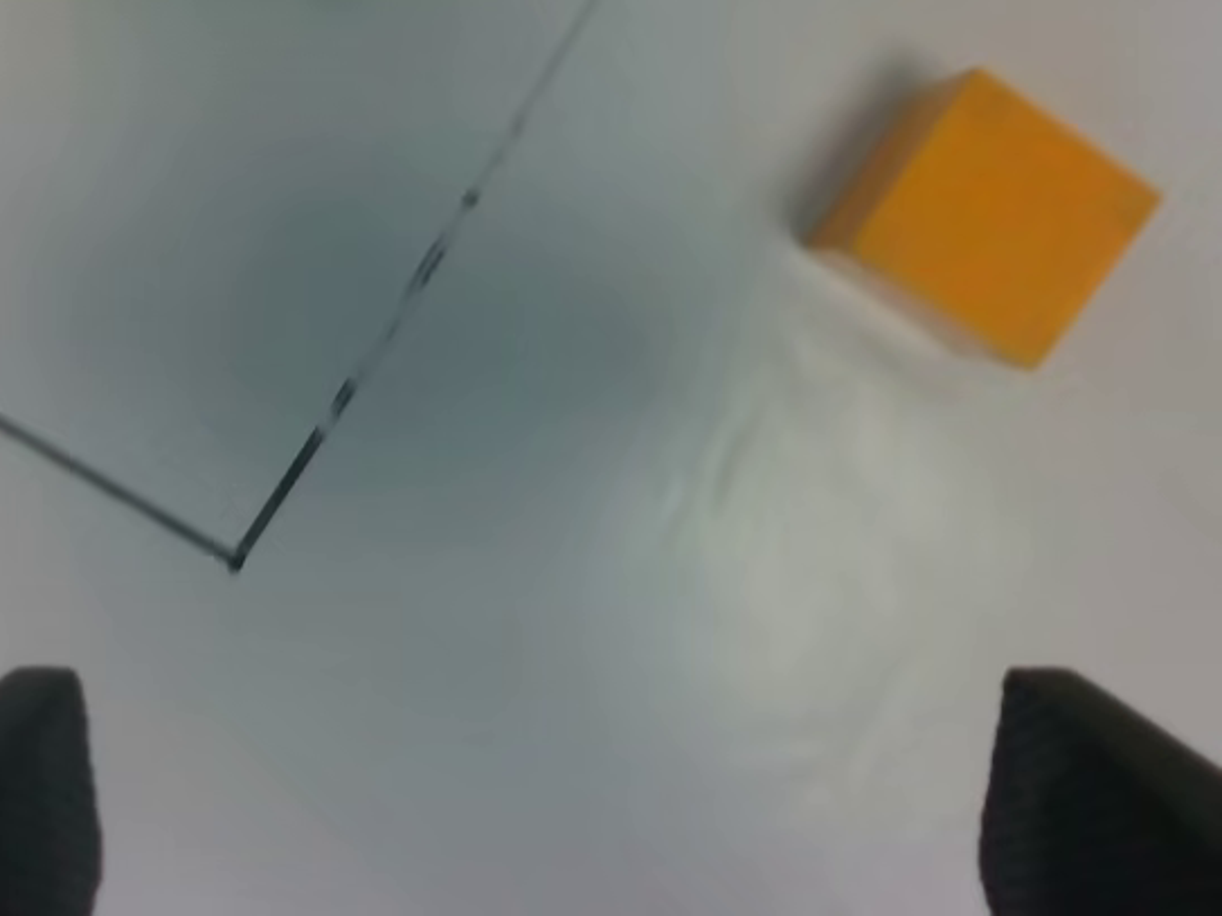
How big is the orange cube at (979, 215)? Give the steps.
Actual span: about 4.9 cm
Edge pixels: (880, 144), (1089, 295)
Span in the image = sqrt((1089 - 880)^2 + (295 - 144)^2) = 258 px
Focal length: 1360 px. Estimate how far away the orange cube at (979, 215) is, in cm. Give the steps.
Distance = focal length * actual span / span in the image = 1360 * 4.9 / 258 = 25.8 cm
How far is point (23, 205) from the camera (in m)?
0.281
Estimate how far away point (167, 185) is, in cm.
28.0
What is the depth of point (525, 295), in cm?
28.1
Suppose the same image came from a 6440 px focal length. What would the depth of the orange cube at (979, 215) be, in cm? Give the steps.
Distance = focal length * actual span / span in the image = 6440 * 4.9 / 258 = 122.3 cm
